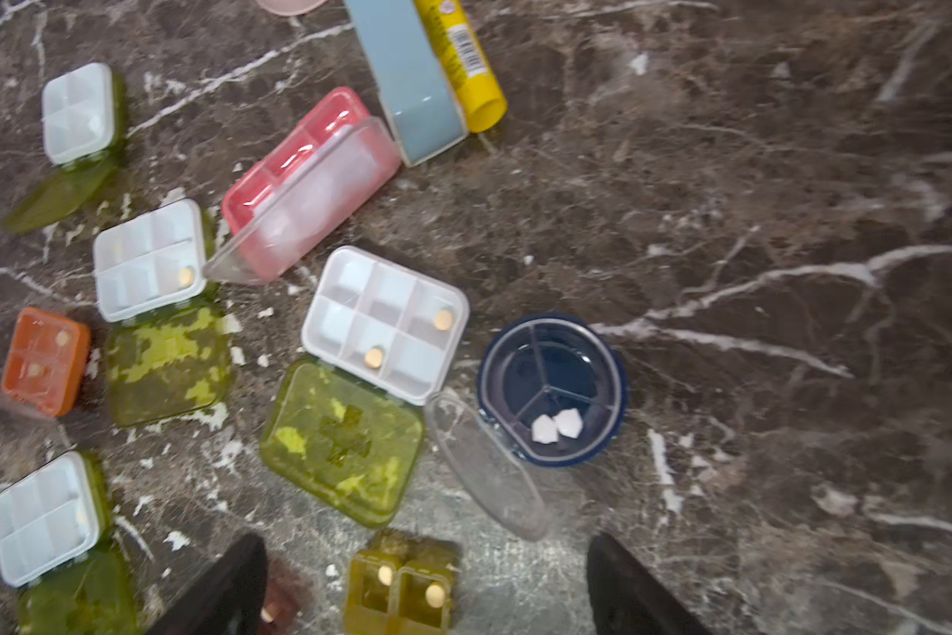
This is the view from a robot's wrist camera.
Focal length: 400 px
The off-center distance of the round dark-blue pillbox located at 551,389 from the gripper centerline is 3 inches right.
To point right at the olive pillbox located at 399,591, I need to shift 1 inch left and 5 inches down.
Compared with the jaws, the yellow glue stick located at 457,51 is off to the right.
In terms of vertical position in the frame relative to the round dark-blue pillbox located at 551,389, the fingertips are further down.
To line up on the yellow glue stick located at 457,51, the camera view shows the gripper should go up.
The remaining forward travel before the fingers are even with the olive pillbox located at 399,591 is 3 inches.
